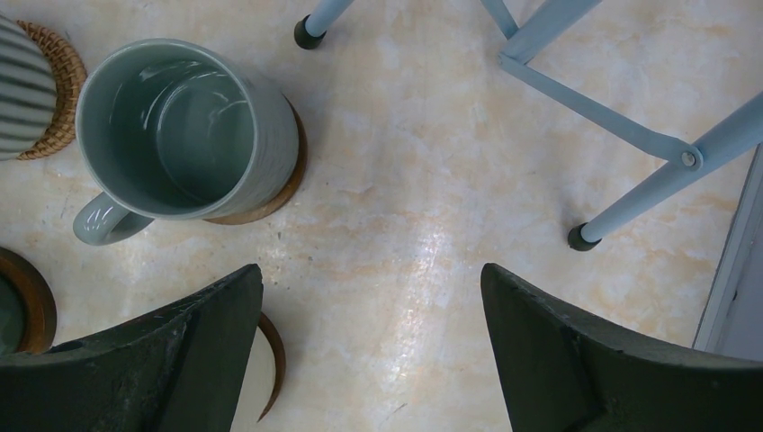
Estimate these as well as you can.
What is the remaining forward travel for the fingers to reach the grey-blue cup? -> 141 millimeters or so.
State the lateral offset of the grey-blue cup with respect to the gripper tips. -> It's 135 millimeters left.
